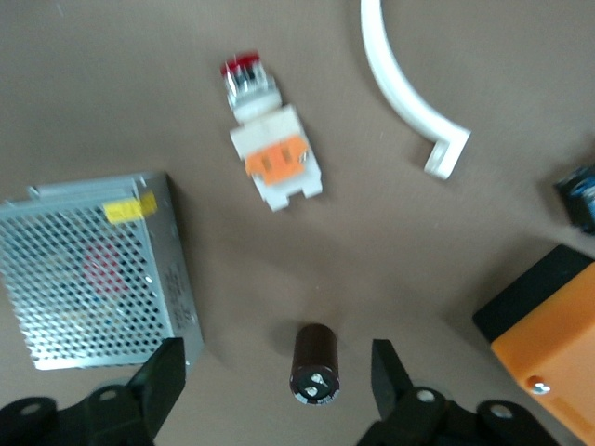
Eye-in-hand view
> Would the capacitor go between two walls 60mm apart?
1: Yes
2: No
1: Yes
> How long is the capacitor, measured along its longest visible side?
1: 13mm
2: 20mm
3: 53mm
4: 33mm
3: 53mm
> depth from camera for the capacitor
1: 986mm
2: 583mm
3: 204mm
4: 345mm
3: 204mm
